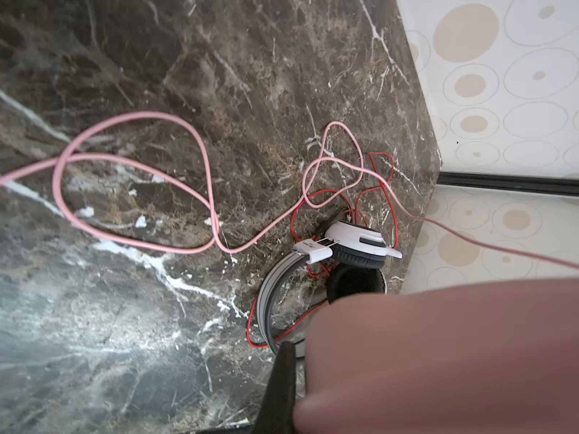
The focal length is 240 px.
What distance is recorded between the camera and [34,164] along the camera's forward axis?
0.585ft

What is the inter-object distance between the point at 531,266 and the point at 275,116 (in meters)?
0.72

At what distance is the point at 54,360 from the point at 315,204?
0.31 metres

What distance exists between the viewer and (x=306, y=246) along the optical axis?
0.32 meters

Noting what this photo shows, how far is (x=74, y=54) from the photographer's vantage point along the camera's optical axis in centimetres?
18.2

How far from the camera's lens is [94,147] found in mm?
198

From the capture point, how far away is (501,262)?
2.032 feet

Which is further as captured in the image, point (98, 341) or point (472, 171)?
point (472, 171)

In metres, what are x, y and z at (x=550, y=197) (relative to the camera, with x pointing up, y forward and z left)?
(0.048, 0.611, -0.696)

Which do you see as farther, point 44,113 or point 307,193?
point 307,193

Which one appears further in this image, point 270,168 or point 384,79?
point 384,79

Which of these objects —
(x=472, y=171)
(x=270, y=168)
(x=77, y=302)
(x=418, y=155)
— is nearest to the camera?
(x=77, y=302)

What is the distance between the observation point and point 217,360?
1.005ft

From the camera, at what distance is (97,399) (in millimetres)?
228

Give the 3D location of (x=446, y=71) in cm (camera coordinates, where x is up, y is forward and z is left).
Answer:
(29.5, 51.2, -34.2)

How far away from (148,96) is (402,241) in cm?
61.1

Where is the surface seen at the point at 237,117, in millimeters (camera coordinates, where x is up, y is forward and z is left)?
(102, 271, 56)

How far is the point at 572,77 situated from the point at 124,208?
0.72m

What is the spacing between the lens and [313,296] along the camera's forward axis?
41.5 cm

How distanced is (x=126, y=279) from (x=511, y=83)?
71.2 centimetres

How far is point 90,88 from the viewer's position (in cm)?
19.1

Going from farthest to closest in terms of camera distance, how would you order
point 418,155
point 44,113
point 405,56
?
point 418,155, point 405,56, point 44,113

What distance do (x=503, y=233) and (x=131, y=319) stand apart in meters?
0.85
